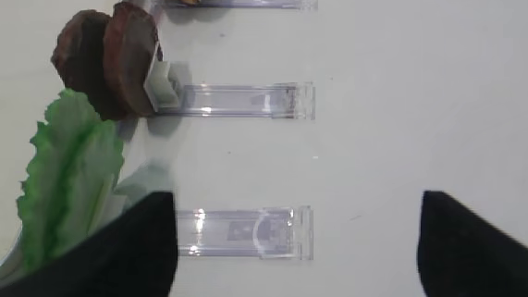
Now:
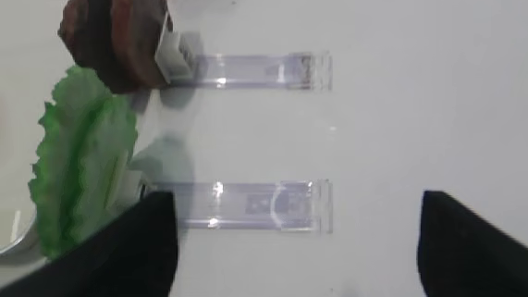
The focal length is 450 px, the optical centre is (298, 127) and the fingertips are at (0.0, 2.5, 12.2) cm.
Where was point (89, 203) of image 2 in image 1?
[74, 222]
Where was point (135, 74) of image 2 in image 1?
[124, 101]
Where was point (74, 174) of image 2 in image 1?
[61, 194]
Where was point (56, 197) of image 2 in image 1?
[43, 215]
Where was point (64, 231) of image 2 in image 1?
[47, 251]
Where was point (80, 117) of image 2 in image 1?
[70, 139]
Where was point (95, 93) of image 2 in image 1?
[86, 117]
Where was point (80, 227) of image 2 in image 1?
[64, 245]
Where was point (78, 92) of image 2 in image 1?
[69, 114]
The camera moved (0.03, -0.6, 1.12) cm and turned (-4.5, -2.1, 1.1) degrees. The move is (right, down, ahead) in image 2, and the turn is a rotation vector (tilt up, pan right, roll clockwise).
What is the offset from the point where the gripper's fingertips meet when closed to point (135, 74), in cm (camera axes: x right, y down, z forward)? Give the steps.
In image 1: (124, 101)
Lens distortion: small
Corrected for the turn = (124, 101) rotated by (4.5, 2.1, -1.1) degrees = (141, 69)
Disparity in x = 141 − 135 = 6 px, too small to triangulate
Estimated depth ≈ 33.5 cm
Right of the camera = (x − centre x) × depth ÷ focal length = (135 − 298) × 33.5 ÷ 450 = -12.1 cm
Down from the camera = (y − centre y) × depth ÷ focal length = (74 − 127) × 33.5 ÷ 450 = -3.9 cm
Offset = (right, down, depth) − fingertips = (-12.1, -3.9, 33.5) − (0.0, 2.5, 12.2) = (-12.1, -6.4, 21.3) cm
If I closed now, would that point be between the fingertips? no
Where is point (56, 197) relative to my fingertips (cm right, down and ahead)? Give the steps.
In image 1: (43, 215)
Lens distortion: small
Corrected for the turn = (43, 215) rotated by (4.5, 2.1, -1.1) degrees = (69, 182)
Disparity in y = 182 − 197 = -15 px
Pixels from centre = 182 − 127 = 55 px
Depth = (focal length × move down − pixels from centre × move ahead) ÷ disparity = (450 × (-0.6) − 55 × 1.12) ÷ (-15) = (-270 − 61.6) ÷ (-15) = -331.6 ÷ (-15) = 22.1 cm
Right of the camera ≈ -11.7 cm
Down from the camera ≈ 3.4 cm
Offset = (right, down, depth) − fingertips = (-11.7, 3.4, 22.1) − (0.0, 2.5, 12.2) = (-11.7, 0.9, 9.9) cm
If I closed now, would that point be between the fingertips? no
